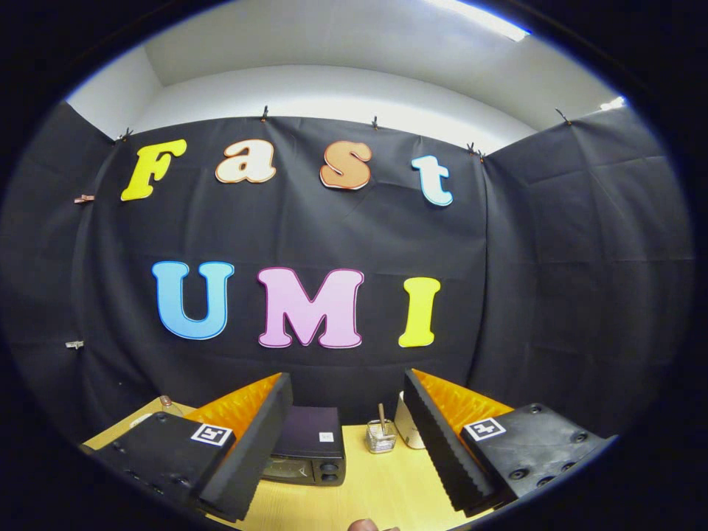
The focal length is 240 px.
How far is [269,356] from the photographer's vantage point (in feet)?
2.409

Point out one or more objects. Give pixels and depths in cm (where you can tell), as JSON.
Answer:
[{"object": "dark oven", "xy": [310, 446], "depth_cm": 34.6}, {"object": "wooden table", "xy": [378, 479]}, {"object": "white container", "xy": [410, 431], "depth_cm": 52.9}, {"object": "white ceiling", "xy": [341, 37]}, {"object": "bright strip light", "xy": [481, 18]}]

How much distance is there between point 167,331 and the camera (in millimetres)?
653

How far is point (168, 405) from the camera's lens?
1.216 feet

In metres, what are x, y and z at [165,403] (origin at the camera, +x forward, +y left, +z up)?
(0.368, 0.481, -0.396)

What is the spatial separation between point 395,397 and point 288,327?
0.526 metres

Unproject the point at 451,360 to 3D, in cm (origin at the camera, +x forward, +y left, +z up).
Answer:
(88.4, -41.4, -45.0)

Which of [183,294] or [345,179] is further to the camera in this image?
[345,179]

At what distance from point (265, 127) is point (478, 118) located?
4.211ft

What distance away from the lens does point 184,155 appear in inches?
28.06

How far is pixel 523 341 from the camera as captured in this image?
0.748m

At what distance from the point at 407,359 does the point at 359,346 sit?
0.204 meters

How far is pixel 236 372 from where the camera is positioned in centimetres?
69.9

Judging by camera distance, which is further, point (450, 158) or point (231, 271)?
point (450, 158)

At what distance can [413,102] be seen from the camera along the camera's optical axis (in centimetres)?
102.7

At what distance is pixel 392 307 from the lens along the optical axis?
846mm

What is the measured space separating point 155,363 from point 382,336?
2.951ft
